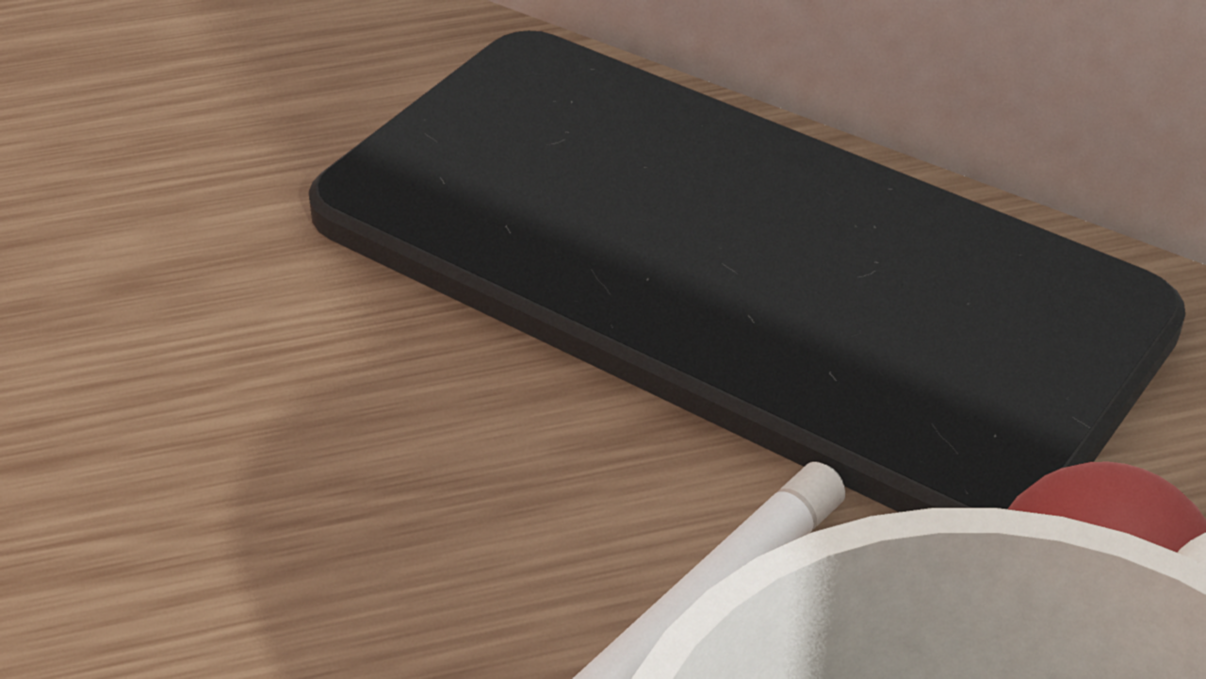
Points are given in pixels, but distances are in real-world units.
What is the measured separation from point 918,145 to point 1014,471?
9.6cm

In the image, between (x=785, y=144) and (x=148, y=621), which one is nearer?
(x=148, y=621)

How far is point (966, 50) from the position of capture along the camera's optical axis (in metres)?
0.376

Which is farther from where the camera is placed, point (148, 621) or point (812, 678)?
point (148, 621)

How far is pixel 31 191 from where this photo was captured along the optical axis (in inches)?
15.34

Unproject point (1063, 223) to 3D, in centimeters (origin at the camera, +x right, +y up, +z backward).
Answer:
(9.0, 2.3, -38.3)

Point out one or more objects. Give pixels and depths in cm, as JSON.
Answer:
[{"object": "phone", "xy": [756, 274], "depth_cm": 35.9}]

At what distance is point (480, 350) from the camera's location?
35.6 cm

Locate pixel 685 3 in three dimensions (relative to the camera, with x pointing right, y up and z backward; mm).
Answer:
(17, 70, -409)

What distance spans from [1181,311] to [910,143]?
0.070 meters

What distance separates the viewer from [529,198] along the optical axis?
37.5cm

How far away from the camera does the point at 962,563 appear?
18.0 cm

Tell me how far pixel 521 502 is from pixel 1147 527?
10.3cm

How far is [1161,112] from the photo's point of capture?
1.181ft

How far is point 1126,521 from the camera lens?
0.280 meters

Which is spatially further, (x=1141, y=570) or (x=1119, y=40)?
(x=1119, y=40)

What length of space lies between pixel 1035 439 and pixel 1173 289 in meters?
0.050

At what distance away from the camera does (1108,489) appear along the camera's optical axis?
11.17 inches
